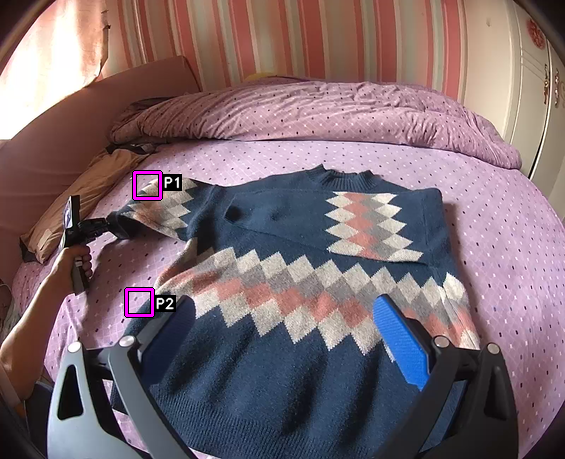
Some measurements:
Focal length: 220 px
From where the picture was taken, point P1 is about 475 millimetres away.
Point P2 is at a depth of 307 millimetres.
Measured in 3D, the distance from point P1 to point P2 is 312 millimetres.
